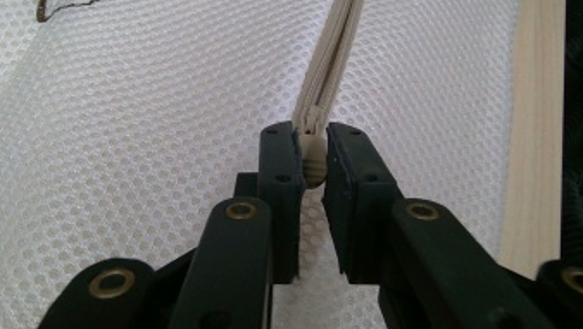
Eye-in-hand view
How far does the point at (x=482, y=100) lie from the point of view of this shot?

about 16.9 cm

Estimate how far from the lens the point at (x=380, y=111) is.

about 15.7 cm

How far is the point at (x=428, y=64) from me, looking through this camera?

about 16.8 cm

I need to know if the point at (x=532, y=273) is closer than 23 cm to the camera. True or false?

true

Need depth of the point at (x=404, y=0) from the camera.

about 17.8 cm

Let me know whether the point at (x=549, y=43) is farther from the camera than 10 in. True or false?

false

